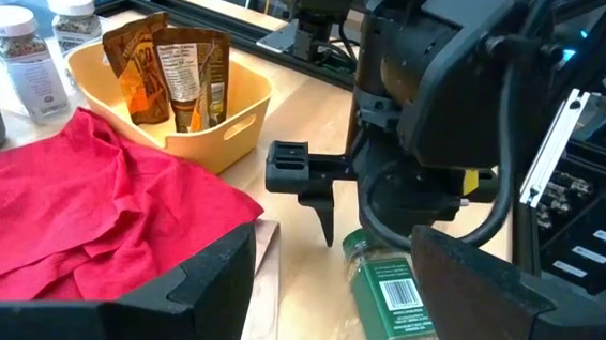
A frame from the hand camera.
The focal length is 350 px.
The distance from the camera to the surface at <563, 167> is 49.8 centimeters.
The range from the camera to the surface at <105, 231> is 27.0 centimeters.
The camera sees the surface at <398, 315> at a depth of 25.1 centimeters.
